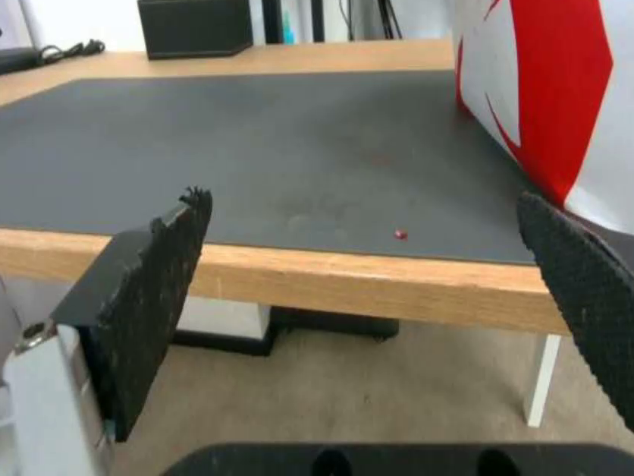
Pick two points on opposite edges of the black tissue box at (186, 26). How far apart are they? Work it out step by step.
True size ≈ 23.0 cm
Endpoints: (142, 30), (250, 21)
Apparent size = √((250 − 142)² + (30 − 21)²) = 108 px
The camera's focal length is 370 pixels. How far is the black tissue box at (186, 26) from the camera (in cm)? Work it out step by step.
Depth = focal length × true size ÷ apparent size = 370 × 23.0 ÷ 108 = 78.8 cm
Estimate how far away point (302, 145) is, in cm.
39.0
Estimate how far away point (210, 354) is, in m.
1.259
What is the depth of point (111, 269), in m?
0.085
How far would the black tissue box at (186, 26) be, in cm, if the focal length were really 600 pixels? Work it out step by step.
Depth = focal length × true size ÷ apparent size = 600 × 23.0 ÷ 108 = 127.8 cm
